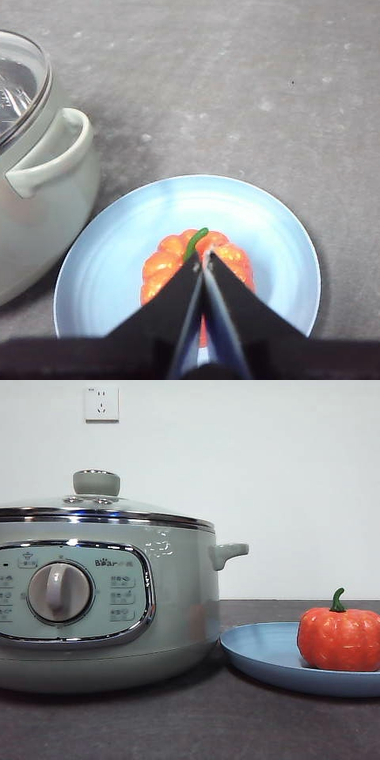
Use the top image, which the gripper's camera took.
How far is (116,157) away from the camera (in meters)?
0.44

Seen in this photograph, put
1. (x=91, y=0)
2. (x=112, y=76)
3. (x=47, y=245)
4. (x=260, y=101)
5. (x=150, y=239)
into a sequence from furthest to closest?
(x=91, y=0)
(x=112, y=76)
(x=260, y=101)
(x=150, y=239)
(x=47, y=245)

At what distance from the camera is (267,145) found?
0.42m

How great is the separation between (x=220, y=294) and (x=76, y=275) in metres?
0.26

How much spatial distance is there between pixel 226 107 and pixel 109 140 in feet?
0.48

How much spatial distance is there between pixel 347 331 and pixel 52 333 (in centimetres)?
22.2

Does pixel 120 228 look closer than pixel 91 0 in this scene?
Yes

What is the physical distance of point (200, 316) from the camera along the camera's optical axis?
0.11 m

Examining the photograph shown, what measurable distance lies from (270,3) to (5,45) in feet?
1.45

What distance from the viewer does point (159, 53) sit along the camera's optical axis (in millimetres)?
580

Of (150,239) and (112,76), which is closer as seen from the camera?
(150,239)

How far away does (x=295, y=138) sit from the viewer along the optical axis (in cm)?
41.8

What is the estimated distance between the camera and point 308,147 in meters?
0.41

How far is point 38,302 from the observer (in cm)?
33.1

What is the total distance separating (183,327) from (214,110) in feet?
1.34

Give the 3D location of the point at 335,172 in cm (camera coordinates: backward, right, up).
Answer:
(-37.8, 14.1, 1.7)

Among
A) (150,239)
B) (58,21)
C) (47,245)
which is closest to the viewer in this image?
(47,245)

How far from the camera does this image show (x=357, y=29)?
544 millimetres

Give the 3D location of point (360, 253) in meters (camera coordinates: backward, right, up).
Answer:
(-0.318, 0.139, -0.052)

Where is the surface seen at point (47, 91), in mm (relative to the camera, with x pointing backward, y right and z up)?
(-295, -105, 73)

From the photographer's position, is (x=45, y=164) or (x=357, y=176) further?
(x=357, y=176)

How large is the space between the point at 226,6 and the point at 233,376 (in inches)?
26.52

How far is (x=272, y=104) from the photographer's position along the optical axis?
46.2 cm
